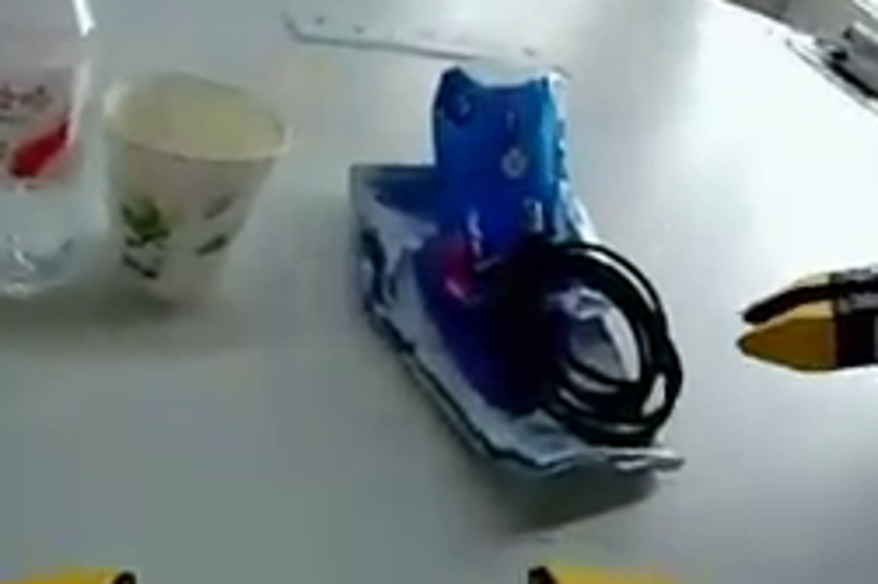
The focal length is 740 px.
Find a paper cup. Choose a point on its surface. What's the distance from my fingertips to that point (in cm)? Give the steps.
Where the fingertips would meet: at (318, 538), depth ≈ 12.4 cm
Paper cup: at (159, 187), depth ≈ 27.3 cm
Ahead = object depth - fingertip depth = 27.3 - 12.4 = 14.9 cm
Right of the fingertips ≈ -6.3 cm
Down from the fingertips ≈ -7.5 cm
Distance = √(ahead² + right² + down²) = √(14.9² + (-6.3)² + (-7.5)²) = 17.8 cm
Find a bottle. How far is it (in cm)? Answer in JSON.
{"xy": [19, 75], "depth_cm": 22.8}
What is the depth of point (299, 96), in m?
0.494
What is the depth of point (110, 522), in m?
0.230
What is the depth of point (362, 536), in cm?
25.2
